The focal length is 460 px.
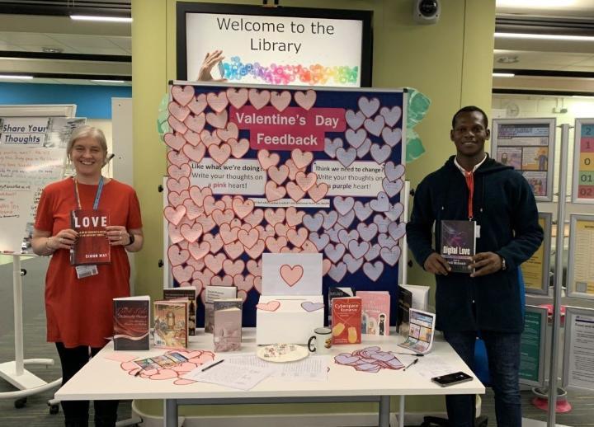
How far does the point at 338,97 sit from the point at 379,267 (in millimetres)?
862

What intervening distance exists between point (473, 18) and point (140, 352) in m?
2.57

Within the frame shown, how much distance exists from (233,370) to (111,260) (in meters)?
0.88

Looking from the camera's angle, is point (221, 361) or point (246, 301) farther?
point (246, 301)

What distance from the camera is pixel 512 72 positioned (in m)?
8.04

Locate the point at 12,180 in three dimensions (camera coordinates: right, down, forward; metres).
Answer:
(-1.98, -0.23, 3.20)

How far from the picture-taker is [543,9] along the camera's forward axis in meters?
4.96

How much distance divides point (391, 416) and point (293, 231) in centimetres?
142

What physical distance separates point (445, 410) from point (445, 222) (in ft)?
4.78

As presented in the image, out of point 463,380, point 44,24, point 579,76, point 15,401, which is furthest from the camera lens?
point 579,76

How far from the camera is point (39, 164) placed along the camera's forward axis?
318 cm

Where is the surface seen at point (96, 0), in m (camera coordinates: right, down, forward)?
(-1.97, -2.09, 4.50)

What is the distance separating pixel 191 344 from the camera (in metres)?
2.02

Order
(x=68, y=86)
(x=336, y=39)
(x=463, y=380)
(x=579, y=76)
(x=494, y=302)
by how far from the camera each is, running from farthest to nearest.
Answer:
(x=68, y=86), (x=579, y=76), (x=336, y=39), (x=494, y=302), (x=463, y=380)

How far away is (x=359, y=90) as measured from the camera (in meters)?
2.24

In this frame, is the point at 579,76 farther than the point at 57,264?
Yes

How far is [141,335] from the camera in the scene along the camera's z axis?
6.43ft

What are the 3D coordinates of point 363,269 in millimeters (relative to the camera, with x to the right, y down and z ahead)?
(329, 276, 2273)

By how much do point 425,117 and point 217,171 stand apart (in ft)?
4.43

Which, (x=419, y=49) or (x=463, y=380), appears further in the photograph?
(x=419, y=49)

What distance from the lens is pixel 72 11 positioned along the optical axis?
455 centimetres

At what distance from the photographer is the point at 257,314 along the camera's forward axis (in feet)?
6.56

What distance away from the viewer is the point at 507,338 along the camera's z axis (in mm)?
2102
